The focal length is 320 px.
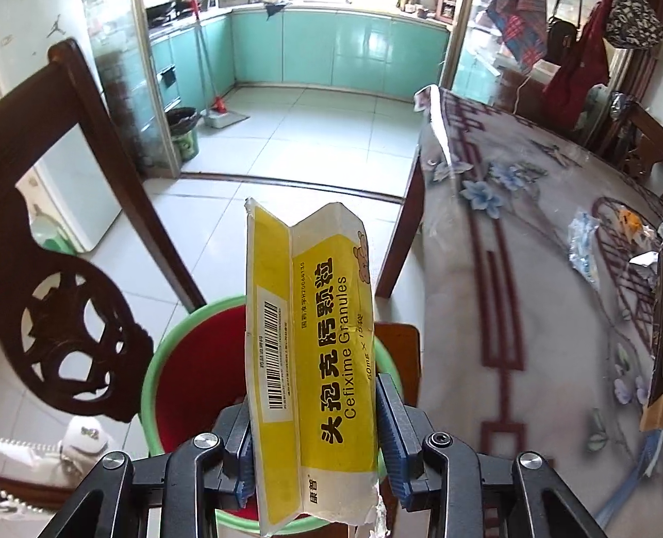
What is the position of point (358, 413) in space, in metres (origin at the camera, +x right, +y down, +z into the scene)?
(0.008, 0.043, 0.089)

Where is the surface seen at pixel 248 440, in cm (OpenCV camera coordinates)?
(-2.3, 4.8, 7.7)

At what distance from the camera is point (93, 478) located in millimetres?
49

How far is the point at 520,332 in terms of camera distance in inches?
9.21

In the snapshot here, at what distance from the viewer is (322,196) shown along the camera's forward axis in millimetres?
1464

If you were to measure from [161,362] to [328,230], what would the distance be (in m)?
0.25

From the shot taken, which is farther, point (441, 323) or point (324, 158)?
point (324, 158)

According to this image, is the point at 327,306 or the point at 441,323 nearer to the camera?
the point at 327,306

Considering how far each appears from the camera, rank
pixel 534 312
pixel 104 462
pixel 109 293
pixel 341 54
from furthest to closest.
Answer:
pixel 341 54, pixel 109 293, pixel 534 312, pixel 104 462

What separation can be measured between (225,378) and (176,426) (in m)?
0.11

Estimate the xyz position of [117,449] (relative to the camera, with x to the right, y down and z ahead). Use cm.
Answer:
(-28.1, 23.1, 29.5)

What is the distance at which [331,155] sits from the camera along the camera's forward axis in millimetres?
1694

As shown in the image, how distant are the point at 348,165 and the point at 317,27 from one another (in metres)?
1.35

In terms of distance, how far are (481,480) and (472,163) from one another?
0.42 meters

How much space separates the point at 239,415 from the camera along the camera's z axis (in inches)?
3.40

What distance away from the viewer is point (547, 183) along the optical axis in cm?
39.8

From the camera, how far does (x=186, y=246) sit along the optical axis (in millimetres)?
1235

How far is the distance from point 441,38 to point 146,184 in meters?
2.26

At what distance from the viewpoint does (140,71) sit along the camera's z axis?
1056mm

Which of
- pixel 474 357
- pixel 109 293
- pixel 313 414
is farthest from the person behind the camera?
pixel 109 293

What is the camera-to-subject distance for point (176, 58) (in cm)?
143.8

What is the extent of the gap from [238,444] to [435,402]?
0.18 m

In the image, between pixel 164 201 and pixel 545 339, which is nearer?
pixel 545 339
